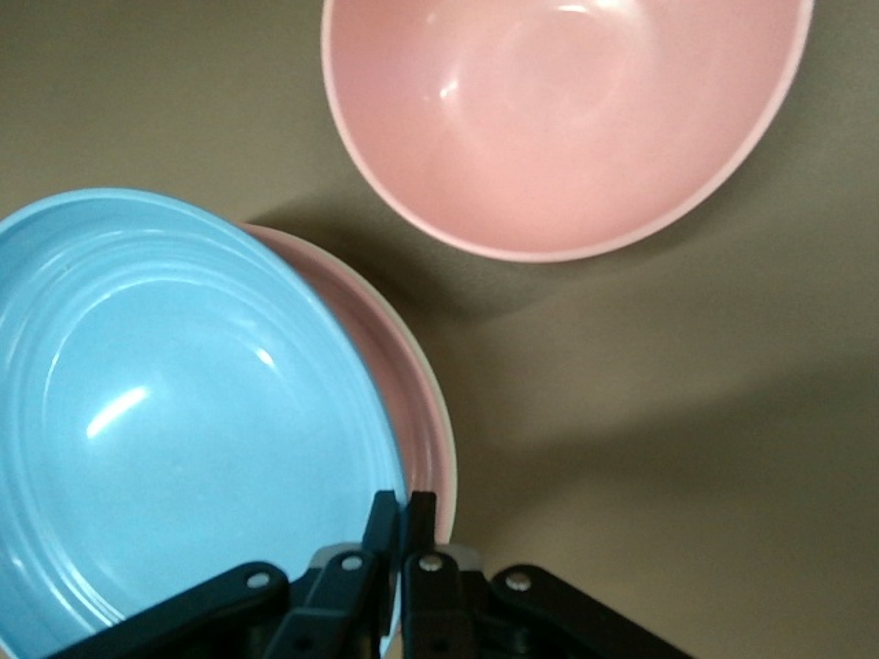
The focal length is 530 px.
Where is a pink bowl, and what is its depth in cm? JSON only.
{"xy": [529, 129], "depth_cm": 19.3}
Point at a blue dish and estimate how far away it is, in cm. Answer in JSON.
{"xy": [197, 429], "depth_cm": 18.5}
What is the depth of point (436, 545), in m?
0.128
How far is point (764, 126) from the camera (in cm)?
13.6
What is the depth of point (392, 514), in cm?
14.4
